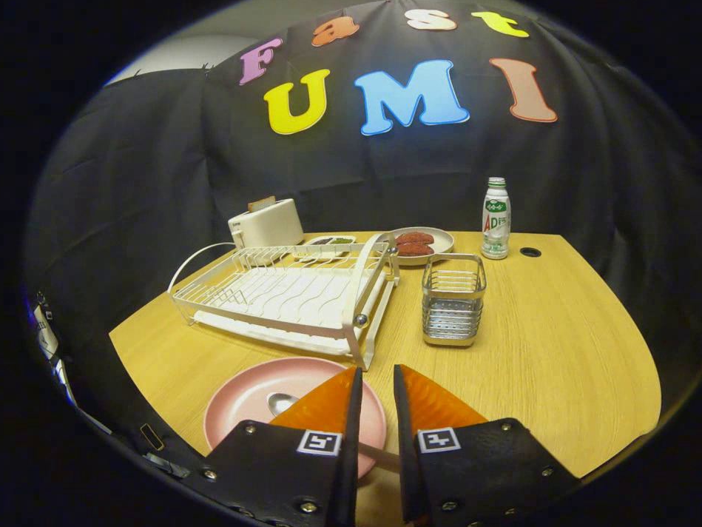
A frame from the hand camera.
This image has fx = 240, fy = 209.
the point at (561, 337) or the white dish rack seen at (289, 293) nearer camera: point at (561, 337)
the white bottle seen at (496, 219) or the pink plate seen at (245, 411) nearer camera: pink plate
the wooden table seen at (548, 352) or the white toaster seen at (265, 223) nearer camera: wooden table
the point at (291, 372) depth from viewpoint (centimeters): 25
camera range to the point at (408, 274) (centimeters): 47
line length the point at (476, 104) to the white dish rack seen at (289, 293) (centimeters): 74
